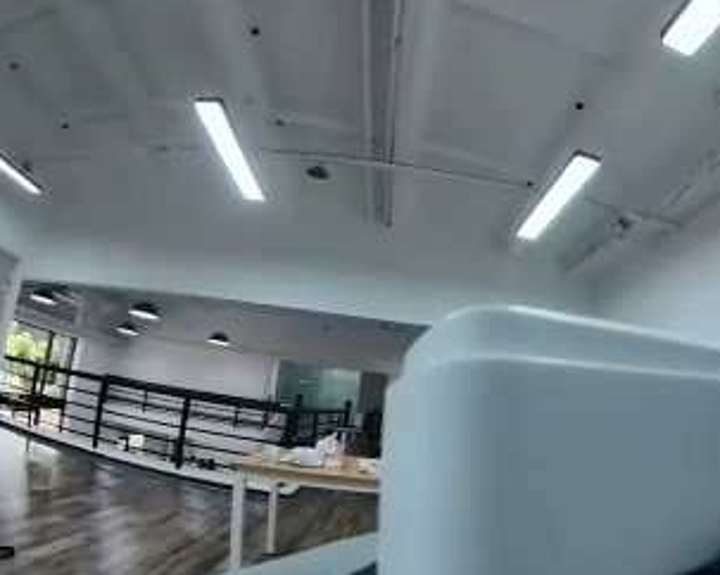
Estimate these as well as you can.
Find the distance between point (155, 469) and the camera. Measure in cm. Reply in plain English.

Looking through the camera, point (155, 469) is about 387.6 centimeters away.

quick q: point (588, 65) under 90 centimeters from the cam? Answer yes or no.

No.

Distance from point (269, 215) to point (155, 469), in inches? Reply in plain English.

Going straight from point (155, 469) to point (269, 215) covers 133.4 inches.

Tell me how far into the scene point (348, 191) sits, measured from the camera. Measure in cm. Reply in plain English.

The z-distance from the camera to point (348, 191) is 422.3 centimeters.

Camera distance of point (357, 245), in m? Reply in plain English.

The estimated depth of point (357, 245) from the camera is 4.573 meters.

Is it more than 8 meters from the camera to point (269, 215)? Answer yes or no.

No.

